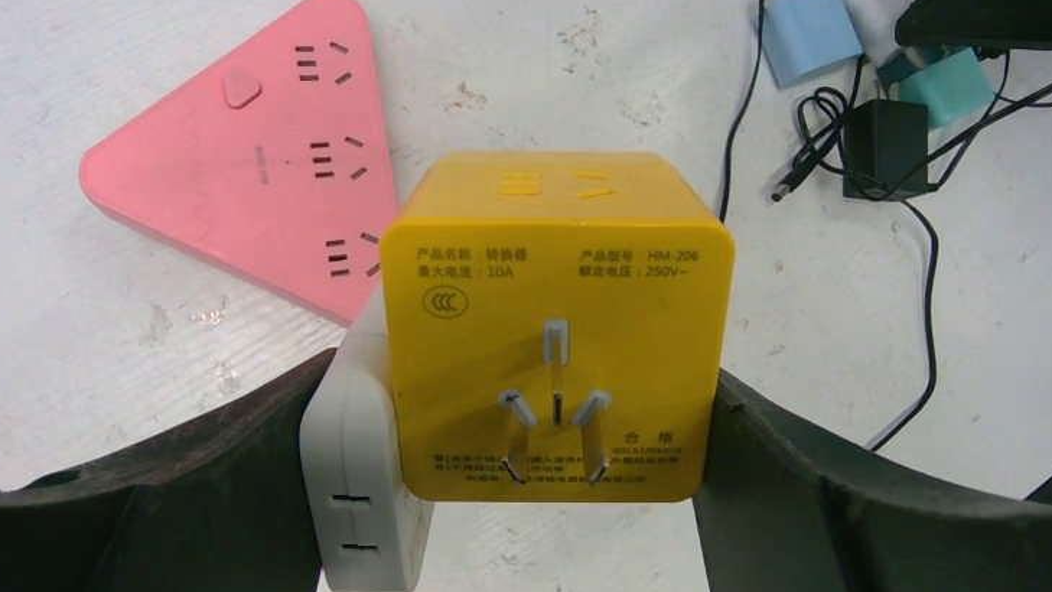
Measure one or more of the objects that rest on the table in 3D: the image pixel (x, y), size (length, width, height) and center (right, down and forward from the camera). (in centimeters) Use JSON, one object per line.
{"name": "black power adapter", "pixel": [885, 142], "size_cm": [5.1, 4.1, 2.6], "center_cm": [19.2, -7.6, 33.4]}

